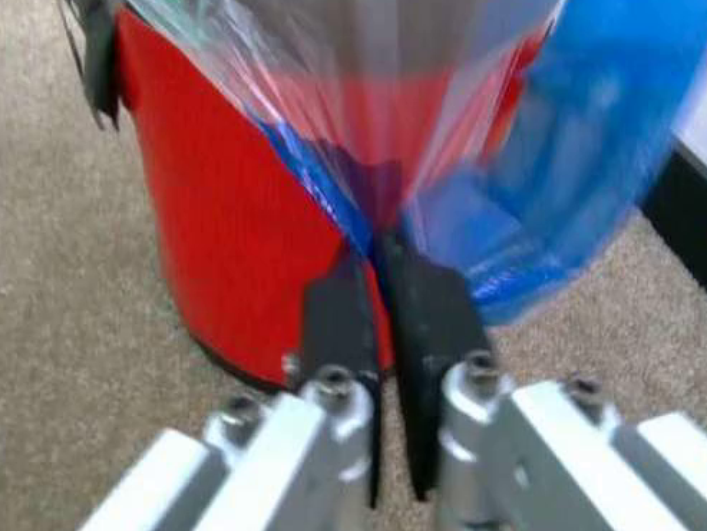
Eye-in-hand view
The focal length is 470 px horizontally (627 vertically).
range the surface at (7, 366) to the surface at (198, 224): 14 centimeters
viewer distance to the red bin at (212, 241): 20 centimeters
depth at the surface at (198, 224): 20 centimeters
